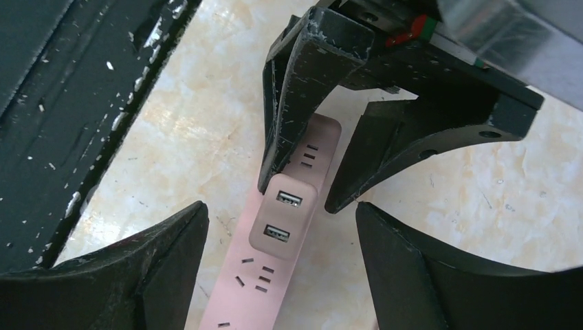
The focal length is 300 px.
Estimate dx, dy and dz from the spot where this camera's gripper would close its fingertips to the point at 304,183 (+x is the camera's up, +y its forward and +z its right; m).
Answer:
(0.012, 0.002, 0.010)

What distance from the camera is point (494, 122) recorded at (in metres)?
0.11

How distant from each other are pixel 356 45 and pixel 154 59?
176 mm

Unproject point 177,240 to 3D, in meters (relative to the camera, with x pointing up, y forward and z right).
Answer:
(-0.027, 0.108, -0.041)

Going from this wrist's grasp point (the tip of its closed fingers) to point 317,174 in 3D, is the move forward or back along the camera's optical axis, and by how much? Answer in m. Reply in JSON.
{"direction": "forward", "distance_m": 0.046}

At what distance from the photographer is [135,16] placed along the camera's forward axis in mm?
212

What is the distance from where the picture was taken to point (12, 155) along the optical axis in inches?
7.59

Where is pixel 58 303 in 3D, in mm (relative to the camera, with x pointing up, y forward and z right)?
(-24, 52, -41)

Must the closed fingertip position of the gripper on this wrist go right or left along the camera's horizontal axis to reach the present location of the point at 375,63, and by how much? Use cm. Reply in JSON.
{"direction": "right", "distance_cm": 3.9}

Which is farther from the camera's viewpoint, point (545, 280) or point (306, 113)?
point (306, 113)

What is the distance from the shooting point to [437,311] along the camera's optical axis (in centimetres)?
7.0

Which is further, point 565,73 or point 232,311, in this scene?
point 232,311

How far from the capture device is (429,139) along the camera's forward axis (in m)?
0.13

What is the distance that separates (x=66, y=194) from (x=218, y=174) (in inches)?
3.98

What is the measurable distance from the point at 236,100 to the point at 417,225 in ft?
0.58

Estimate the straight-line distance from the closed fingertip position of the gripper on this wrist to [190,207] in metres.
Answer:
0.04

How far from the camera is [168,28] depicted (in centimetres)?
21.6

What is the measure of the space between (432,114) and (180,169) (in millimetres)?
167

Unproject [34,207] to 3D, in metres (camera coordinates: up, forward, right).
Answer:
(-0.027, 0.194, -0.170)

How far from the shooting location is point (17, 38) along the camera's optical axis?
7.59 inches

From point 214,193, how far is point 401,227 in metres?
0.15

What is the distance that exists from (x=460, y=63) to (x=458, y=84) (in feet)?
0.06

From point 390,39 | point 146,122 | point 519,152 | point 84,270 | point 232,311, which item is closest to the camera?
point 84,270

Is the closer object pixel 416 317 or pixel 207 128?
pixel 416 317

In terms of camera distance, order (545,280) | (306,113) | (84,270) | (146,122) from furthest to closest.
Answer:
(146,122)
(306,113)
(84,270)
(545,280)

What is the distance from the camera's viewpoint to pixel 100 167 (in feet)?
0.67

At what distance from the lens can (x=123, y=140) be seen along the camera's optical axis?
20.9 centimetres
